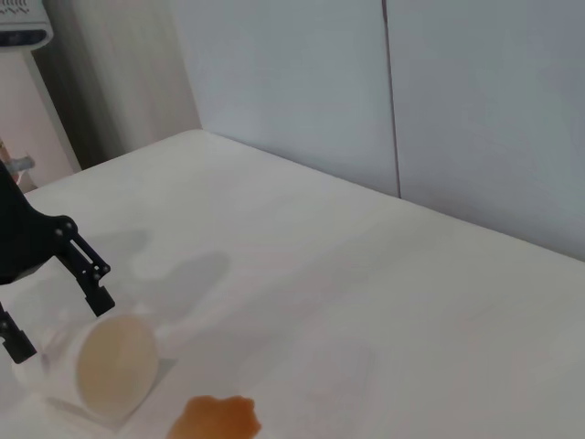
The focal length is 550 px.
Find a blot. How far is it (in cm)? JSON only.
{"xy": [215, 422], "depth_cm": 36.9}
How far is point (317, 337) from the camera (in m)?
0.43
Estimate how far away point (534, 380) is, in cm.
35.9
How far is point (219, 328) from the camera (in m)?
0.45
